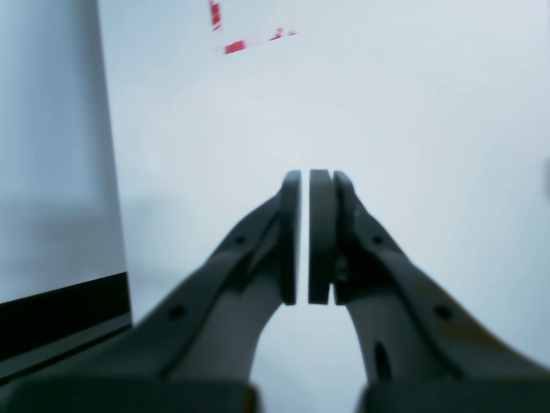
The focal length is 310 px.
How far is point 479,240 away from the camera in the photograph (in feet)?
0.651

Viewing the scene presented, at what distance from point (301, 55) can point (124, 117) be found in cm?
22.4

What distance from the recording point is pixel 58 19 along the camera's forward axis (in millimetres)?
470

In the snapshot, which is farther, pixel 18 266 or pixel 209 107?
pixel 18 266

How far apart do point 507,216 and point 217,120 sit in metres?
0.256

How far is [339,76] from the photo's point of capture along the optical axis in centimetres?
24.5

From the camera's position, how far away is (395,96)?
8.83 inches

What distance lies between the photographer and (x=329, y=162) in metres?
0.252

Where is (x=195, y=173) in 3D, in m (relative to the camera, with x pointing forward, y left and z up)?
(0.323, 0.078, 0.033)

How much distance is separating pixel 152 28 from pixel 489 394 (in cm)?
40.9

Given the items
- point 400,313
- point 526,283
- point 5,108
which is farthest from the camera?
point 5,108

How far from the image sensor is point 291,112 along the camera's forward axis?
10.55 inches

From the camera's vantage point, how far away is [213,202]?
312 millimetres

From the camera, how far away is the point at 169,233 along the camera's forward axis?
0.341 meters

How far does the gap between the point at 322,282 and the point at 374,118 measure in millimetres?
178

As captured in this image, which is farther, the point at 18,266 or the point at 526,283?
the point at 18,266

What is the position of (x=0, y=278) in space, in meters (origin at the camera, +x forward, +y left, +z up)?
(0.433, 0.344, -0.091)

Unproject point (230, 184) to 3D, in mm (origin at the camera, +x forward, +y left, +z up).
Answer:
(302, 41, 21)

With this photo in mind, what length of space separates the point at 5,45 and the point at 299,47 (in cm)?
40.9

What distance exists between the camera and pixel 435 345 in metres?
0.052

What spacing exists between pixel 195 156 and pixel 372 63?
187 millimetres

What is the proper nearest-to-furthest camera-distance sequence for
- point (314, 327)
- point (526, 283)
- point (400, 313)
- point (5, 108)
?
1. point (400, 313)
2. point (526, 283)
3. point (314, 327)
4. point (5, 108)

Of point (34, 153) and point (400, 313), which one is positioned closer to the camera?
point (400, 313)
